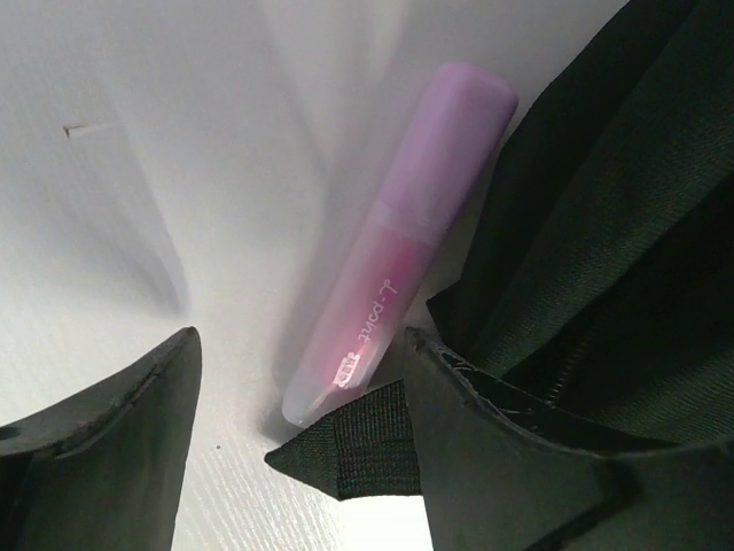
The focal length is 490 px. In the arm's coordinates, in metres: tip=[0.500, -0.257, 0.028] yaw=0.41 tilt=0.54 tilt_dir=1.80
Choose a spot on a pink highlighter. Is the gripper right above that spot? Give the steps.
Pink highlighter: pixel (467, 106)
Where the gripper would land: (298, 322)
Offset right in the image ≈ 0.043 m
Offset up in the image ≈ 0.065 m
Image right, in the arm's axes = (cos(yaw), sin(yaw)) = (cos(0.41), sin(0.41)) = (0.917, 0.399)
Image up, in the arm's axes = (-sin(yaw), cos(yaw)) = (-0.399, 0.917)
Move = offset right × image right + offset up × image up = 0.043 × (0.917, 0.399) + 0.065 × (-0.399, 0.917) = (0.013, 0.077) m
Goal = tip + move = (0.500, -0.257) + (0.013, 0.077) = (0.513, -0.180) m
Distance to move = √(0.013² + 0.077²) = 0.078 m
Lined up (within 0.02 m)? 0.078 ≥ 0.02, so no
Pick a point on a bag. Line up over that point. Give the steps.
Bag: pixel (592, 404)
Where the gripper would land: (298, 322)
Offset right in the image ≈ 0.077 m
Offset up in the image ≈ -0.011 m
Image right, in the arm's axes = (cos(yaw), sin(yaw)) = (cos(0.41), sin(0.41)) = (0.917, 0.399)
Image up, in the arm's axes = (-sin(yaw), cos(yaw)) = (-0.399, 0.917)
Move = offset right × image right + offset up × image up = 0.077 × (0.917, 0.399) + (-0.011) × (-0.399, 0.917) = (0.075, 0.021) m
Goal = tip + move = (0.500, -0.257) + (0.075, 0.021) = (0.575, -0.236) m
Distance to move = √(0.075² + 0.021²) = 0.078 m
Already lined up (within 0.02 m)? 0.078 ≥ 0.02, so no
